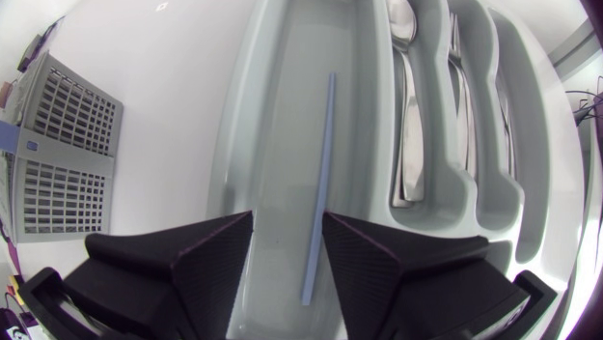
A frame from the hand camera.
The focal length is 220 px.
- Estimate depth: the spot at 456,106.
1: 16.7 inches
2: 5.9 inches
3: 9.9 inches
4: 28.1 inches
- 2: 5.9 inches
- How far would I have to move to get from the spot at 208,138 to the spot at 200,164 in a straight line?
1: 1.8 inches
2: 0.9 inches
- 2: 0.9 inches
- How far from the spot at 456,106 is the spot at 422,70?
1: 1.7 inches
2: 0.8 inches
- 1: 1.7 inches
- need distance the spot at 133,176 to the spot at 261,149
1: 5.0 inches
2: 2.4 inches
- 1: 5.0 inches
